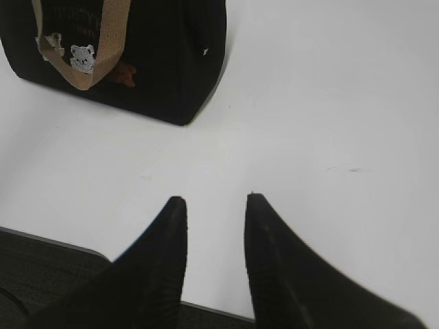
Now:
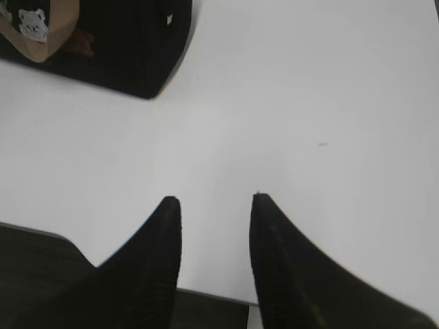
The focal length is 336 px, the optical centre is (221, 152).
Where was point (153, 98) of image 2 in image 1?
[187, 125]
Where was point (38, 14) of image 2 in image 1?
[88, 48]
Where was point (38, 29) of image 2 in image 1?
[86, 62]
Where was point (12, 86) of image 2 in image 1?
[59, 113]
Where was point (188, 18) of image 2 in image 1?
[221, 51]
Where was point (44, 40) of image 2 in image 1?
[91, 72]
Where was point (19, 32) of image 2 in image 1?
[69, 65]
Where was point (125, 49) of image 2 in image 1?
[163, 79]
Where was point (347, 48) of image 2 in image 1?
[377, 78]
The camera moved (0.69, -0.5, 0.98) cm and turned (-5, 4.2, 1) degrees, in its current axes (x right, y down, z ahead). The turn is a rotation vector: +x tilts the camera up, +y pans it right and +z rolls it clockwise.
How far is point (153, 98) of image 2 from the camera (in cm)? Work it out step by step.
Match in image 1: (187, 125)
Lens distortion: small
With the camera's turn undone = (187, 125) rotated by (5, -4.2, -1) degrees = (161, 96)
Disparity in x = 161 − 153 = 8 px, too small to triangulate
Estimated depth ≈ 40.4 cm
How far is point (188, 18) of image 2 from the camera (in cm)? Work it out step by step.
Match in image 1: (221, 51)
Lens distortion: small
With the camera's turn undone = (221, 51) rotated by (5, -4.2, -1) degrees = (194, 18)
Disparity in x = 194 − 188 = 6 px, too small to triangulate
Estimated depth ≈ 42.0 cm
